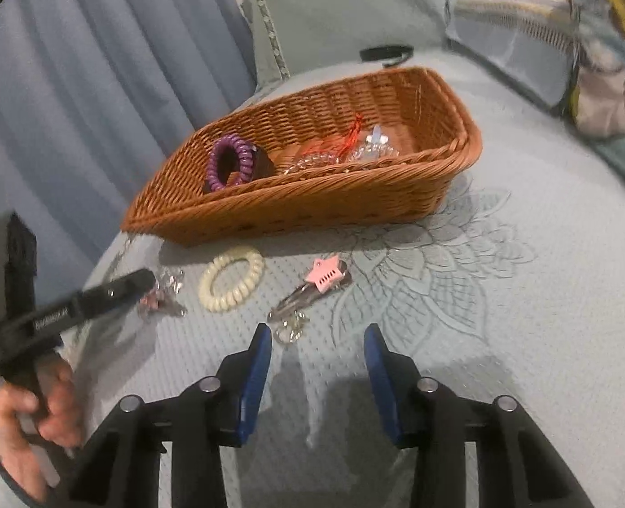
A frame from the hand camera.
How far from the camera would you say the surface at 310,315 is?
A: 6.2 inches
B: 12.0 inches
A
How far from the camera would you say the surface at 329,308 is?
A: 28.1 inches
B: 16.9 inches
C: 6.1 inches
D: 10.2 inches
C
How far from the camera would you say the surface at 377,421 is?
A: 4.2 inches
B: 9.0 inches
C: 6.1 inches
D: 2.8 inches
A
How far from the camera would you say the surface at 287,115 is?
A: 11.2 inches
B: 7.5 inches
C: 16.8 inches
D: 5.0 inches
A
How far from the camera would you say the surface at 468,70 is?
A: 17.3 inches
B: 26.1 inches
A
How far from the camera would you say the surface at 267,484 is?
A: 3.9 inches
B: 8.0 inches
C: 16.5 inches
A
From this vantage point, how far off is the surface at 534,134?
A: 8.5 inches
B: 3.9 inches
A
